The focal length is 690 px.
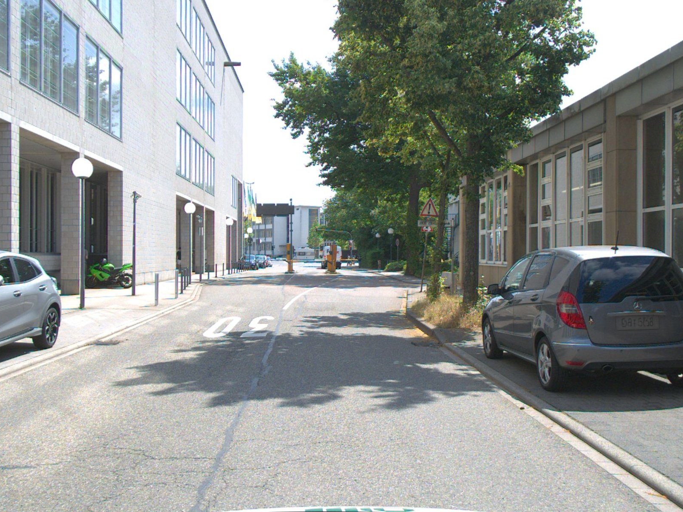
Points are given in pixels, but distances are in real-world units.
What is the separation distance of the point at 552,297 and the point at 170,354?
230 inches

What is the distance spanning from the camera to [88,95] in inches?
1016

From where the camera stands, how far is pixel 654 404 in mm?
7096

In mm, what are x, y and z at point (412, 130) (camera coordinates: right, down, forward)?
(1959, -3306, 19134)

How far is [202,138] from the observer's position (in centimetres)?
4981

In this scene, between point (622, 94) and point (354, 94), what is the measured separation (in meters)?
5.66

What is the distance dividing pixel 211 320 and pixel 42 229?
14.5 m

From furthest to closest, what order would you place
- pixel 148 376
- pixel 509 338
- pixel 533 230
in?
1. pixel 533 230
2. pixel 509 338
3. pixel 148 376

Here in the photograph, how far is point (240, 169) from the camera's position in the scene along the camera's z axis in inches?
2993

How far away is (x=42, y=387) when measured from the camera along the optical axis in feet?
26.7

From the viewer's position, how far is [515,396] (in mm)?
7878

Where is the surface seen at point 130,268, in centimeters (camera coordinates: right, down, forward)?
(-881, 49, 2860)

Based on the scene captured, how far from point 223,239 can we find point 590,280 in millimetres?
55625

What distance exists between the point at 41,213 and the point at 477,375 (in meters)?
23.1

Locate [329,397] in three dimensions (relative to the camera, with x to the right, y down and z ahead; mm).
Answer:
(-134, 1461, 7452)

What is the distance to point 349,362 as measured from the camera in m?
10.1

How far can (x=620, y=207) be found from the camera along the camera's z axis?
14.7 meters

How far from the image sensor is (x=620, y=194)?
14.7 metres

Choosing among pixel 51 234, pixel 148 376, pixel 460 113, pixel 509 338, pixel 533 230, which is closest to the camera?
pixel 148 376

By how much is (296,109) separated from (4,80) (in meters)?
30.1

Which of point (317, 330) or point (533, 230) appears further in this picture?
point (533, 230)

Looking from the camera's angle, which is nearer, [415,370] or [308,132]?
[415,370]

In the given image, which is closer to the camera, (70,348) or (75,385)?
(75,385)
